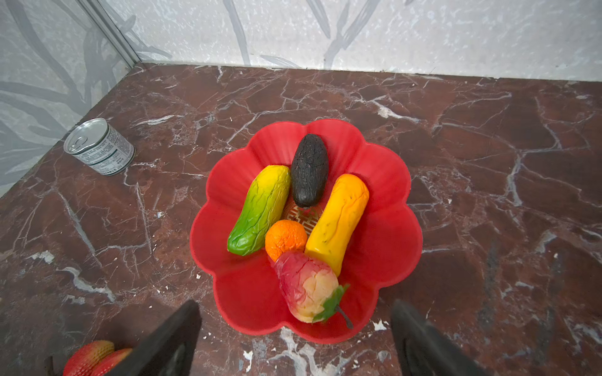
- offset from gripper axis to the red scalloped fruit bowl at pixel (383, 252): Right 9.5 cm, down 6.6 cm
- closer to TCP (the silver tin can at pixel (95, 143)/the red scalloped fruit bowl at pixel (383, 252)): The red scalloped fruit bowl
